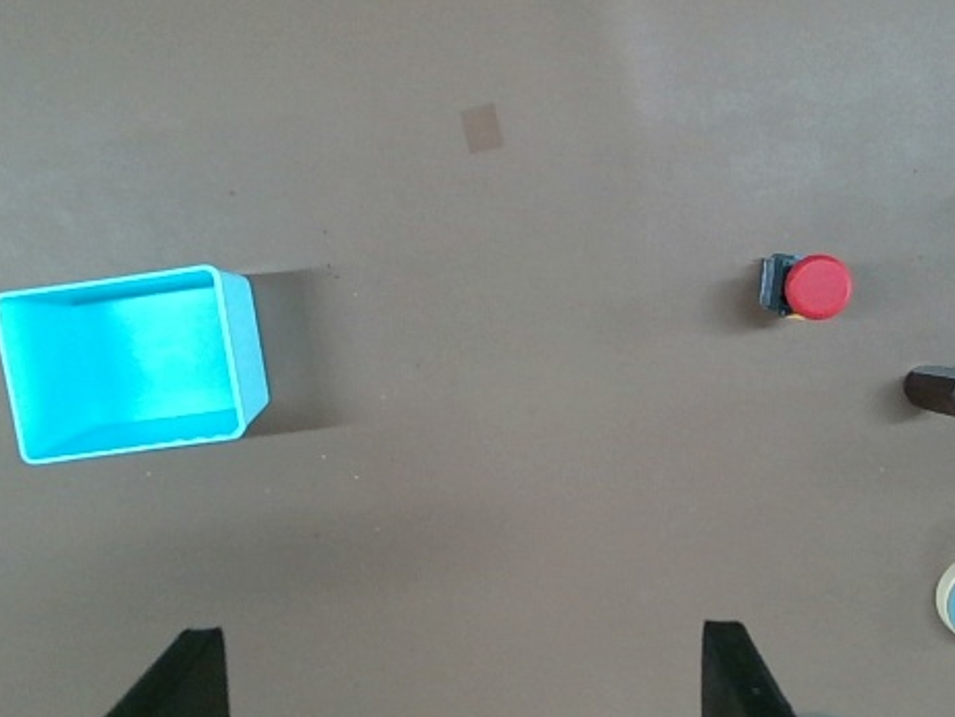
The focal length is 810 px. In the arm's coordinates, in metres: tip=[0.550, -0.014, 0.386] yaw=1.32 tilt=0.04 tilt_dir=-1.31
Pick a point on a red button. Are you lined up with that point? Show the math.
Red button: pixel (819, 283)
Spot straight below the gripper: (526, 367)
Offset right in the image: about 0.175 m
Offset up in the image: about 0.057 m
Image right, in the arm's axes = (cos(yaw), sin(yaw)) = (cos(1.32), sin(1.32)) = (0.248, 0.969)
Image up, in the arm's axes = (-sin(yaw), cos(yaw)) = (-0.969, 0.248)
Move = offset right * image right + offset up * image up = 0.175 * (0.248, 0.969) + 0.057 * (-0.969, 0.248) = (-0.012, 0.184) m
New position = tip + move = (0.550, -0.014) + (-0.012, 0.184) = (0.538, 0.170) m
Length of the move = sqrt((-0.012)^2 + 0.184^2) = 0.184 m
Lined up (within 0.02 m)? 0.184 >= 0.02, so no
